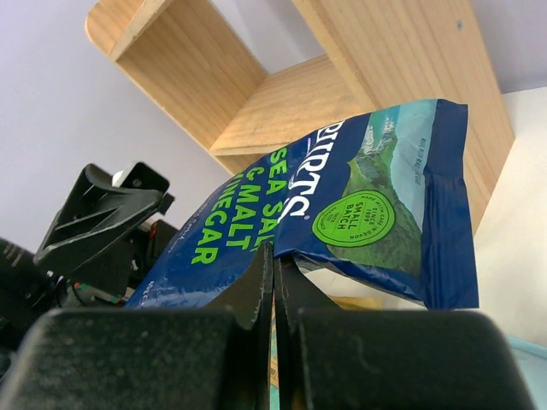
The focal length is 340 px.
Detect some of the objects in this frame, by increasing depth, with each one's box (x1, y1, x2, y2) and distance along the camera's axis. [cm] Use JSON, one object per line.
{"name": "wooden shelf", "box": [209, 56, 374, 155], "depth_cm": 49.1}
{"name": "wooden shelf", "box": [85, 0, 267, 173], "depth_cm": 56.7}

